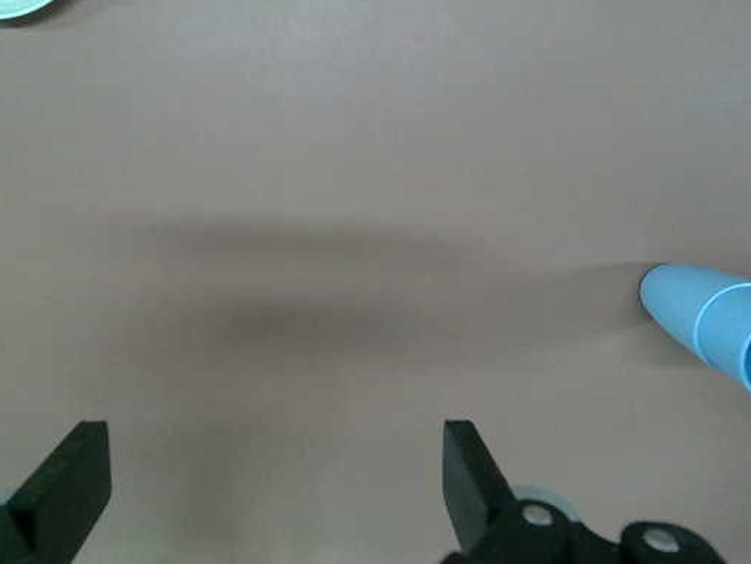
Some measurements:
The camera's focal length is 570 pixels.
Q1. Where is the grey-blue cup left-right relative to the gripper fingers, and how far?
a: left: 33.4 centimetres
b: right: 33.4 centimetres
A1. b

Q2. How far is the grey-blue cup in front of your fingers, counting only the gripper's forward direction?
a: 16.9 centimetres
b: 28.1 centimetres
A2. b

